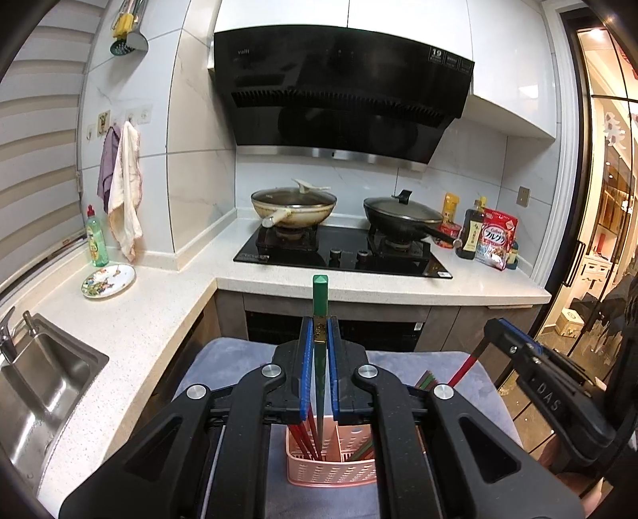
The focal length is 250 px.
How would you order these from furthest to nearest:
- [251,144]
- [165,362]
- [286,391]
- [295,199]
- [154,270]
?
[251,144]
[295,199]
[154,270]
[165,362]
[286,391]

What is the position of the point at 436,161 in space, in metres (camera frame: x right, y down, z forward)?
(0.586, -0.492, 1.065)

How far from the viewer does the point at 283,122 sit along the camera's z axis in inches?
35.09

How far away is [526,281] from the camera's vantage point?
812 millimetres

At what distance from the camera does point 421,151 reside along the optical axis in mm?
949

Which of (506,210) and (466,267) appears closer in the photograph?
(466,267)

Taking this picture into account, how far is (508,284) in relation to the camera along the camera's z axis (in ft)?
2.550

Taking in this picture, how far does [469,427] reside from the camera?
0.049m

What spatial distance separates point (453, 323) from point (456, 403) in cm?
84.1

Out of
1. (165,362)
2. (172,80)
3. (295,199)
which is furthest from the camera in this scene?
(295,199)

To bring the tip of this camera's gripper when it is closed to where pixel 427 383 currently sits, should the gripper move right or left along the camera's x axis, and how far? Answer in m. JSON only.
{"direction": "right", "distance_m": 0.111}

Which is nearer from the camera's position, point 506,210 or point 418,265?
point 418,265

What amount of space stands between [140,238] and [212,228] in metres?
0.312

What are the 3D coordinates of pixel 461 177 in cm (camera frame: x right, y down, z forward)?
(74.5, -42.8, 109.1)

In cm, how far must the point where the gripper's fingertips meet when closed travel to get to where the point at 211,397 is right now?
7.5

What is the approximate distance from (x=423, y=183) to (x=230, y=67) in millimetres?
1008

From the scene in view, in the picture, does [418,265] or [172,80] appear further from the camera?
[418,265]

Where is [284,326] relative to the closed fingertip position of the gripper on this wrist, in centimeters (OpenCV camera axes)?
(-11.3, 18.0, 63.0)

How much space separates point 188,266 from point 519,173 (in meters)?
1.560

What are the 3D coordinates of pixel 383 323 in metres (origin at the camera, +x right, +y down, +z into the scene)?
(0.205, 0.205, 0.753)

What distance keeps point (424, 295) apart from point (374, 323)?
7.21 inches

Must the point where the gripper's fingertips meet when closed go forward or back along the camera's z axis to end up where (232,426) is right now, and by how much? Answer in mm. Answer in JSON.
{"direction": "back", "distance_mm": 80}

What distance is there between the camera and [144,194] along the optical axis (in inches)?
22.73

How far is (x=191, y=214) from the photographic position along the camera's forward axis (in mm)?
738

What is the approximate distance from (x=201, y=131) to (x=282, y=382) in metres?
0.887

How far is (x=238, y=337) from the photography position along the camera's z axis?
79.1 cm

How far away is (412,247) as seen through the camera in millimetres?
959
